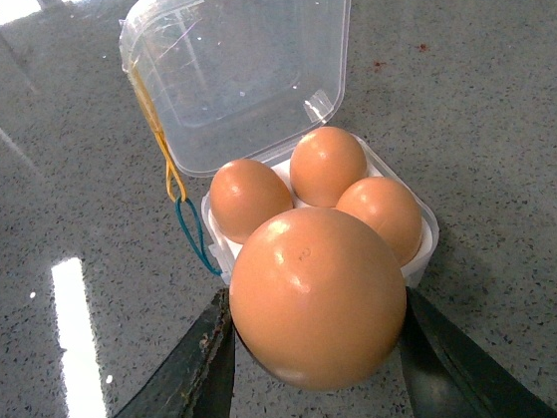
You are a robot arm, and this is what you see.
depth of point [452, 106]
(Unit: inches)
11.4
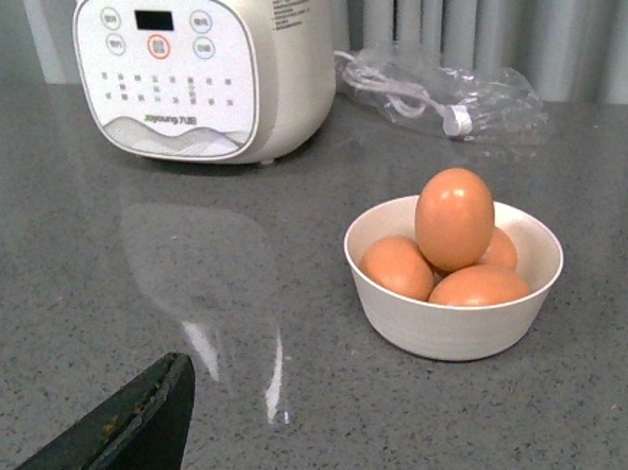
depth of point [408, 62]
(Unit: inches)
25.2
